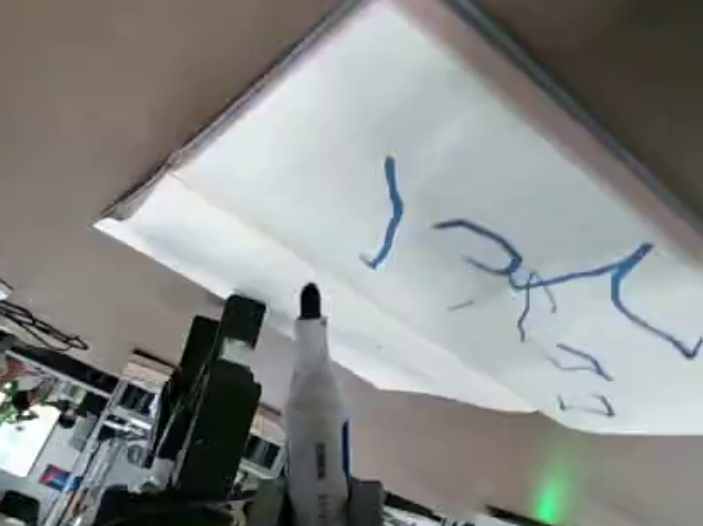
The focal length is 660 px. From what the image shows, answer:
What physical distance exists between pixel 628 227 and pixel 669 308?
1.66 inches

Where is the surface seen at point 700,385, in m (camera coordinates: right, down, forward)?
(0.119, 0.042, 0.221)

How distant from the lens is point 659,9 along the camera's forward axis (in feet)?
0.35

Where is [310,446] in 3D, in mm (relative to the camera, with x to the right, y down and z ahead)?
(-8, 38, 136)

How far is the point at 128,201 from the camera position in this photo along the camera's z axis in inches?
11.35

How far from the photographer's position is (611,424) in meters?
0.29

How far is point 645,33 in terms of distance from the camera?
11.2cm

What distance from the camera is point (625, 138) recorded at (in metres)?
0.14

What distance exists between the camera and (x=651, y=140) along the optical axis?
135 millimetres

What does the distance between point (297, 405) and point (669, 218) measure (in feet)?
0.32

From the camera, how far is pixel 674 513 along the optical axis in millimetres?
470

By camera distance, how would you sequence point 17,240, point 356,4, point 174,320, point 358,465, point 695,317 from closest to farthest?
point 356,4, point 695,317, point 17,240, point 174,320, point 358,465

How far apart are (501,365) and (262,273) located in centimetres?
10.7

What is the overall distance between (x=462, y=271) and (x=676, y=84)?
4.02 inches

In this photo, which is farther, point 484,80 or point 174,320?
point 174,320

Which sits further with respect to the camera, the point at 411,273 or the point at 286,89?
the point at 411,273

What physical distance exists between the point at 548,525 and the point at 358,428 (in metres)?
0.34

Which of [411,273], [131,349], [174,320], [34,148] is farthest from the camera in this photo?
[131,349]

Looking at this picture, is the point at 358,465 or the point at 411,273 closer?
the point at 411,273

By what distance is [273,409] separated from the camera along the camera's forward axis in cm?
85.9

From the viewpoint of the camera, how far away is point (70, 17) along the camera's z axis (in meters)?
0.18

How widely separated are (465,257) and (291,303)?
0.425ft

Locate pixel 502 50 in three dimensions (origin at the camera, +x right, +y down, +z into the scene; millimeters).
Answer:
(29, -41, 127)
